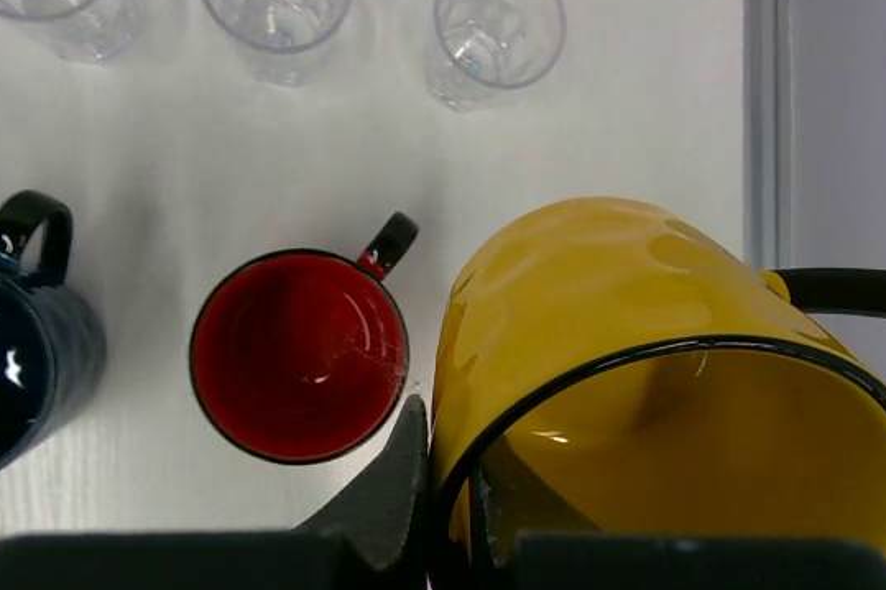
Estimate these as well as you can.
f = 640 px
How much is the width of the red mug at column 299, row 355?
9cm.

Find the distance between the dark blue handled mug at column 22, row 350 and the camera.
31cm.

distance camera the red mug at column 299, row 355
34cm.

